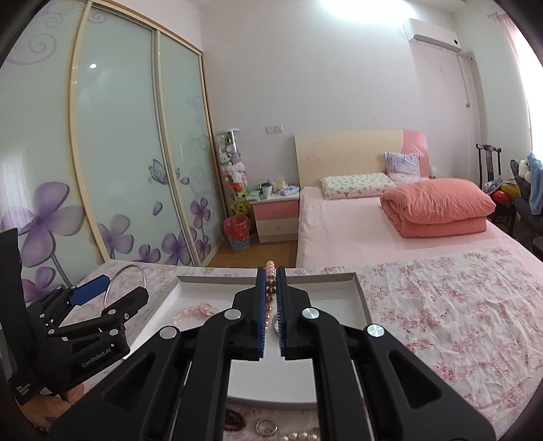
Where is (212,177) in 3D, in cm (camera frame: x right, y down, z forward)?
(-62.5, -45.0, 214.0)

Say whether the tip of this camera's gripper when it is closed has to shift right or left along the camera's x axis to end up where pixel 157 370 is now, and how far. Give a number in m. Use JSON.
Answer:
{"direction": "left", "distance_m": 0.035}

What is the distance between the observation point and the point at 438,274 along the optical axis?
11.35 inches

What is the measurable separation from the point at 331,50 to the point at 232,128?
141.4 cm

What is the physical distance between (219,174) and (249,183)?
0.36 metres

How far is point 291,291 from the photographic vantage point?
0.10m

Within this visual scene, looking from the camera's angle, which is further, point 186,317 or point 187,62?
point 187,62

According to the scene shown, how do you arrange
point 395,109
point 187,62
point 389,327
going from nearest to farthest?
1. point 389,327
2. point 187,62
3. point 395,109

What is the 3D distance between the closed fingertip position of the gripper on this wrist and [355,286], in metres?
0.22

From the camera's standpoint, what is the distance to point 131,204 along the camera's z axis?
1080 millimetres

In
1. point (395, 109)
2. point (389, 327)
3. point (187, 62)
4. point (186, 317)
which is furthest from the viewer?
point (395, 109)

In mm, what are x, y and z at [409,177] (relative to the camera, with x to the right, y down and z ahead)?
(1337, -410, 1683)

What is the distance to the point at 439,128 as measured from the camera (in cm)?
167.5

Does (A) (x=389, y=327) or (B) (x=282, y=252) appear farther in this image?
(B) (x=282, y=252)

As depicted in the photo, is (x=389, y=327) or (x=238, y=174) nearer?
(x=389, y=327)

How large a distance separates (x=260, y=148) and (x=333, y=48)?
1.43 metres

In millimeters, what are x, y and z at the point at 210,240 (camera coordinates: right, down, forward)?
(-601, 199, 2020)

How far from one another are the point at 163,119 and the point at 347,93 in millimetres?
1766

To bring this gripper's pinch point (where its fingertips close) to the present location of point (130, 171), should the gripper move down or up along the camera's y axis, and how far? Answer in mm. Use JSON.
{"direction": "up", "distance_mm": 340}

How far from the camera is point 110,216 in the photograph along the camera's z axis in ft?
2.96

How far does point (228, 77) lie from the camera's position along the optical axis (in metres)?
1.89

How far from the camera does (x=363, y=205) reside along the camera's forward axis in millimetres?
1464

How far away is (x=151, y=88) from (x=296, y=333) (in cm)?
176.4

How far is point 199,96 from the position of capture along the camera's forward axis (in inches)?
72.48

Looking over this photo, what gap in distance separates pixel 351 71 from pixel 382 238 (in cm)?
180.1

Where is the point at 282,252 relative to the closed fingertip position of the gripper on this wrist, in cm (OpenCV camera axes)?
(10.7, 25.5, 177.4)

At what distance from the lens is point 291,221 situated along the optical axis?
1989mm
